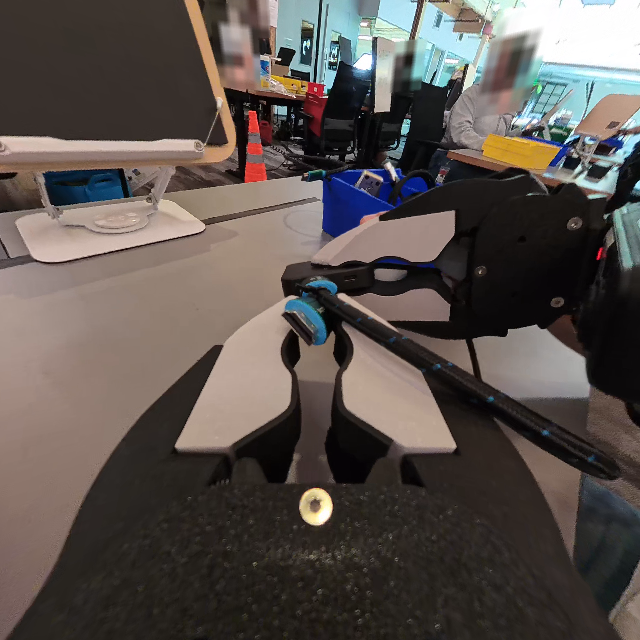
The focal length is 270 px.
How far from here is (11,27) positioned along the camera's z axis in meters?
0.252

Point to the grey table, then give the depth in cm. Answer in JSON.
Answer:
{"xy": [104, 329], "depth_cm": 27.3}

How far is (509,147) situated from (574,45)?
5.223m

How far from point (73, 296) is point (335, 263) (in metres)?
0.313

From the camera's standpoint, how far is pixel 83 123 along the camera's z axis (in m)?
0.287

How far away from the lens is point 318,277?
0.169 m

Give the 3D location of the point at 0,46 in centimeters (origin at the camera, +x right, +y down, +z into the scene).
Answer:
(-29.5, -25.3, 24.8)

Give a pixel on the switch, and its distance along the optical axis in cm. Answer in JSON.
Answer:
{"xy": [332, 277], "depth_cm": 16.8}

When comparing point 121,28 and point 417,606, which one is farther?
point 121,28

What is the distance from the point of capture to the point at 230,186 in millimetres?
652

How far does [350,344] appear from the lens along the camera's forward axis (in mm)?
95

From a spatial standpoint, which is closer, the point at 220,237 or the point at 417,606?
the point at 417,606

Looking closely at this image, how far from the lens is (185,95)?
1.157ft

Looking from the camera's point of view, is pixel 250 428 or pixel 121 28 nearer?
pixel 250 428

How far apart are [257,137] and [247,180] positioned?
0.278m

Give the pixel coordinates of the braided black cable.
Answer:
(450, 377)

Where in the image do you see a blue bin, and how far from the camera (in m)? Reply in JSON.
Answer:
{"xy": [349, 211], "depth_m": 0.445}

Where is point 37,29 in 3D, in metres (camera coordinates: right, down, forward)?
(-0.277, -0.284, 0.263)

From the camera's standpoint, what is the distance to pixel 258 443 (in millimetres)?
65

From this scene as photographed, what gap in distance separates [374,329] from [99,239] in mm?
464

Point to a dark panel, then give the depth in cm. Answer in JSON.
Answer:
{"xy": [104, 69], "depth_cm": 29.7}

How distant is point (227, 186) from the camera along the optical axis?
2.125ft

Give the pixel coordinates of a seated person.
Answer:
(474, 121)
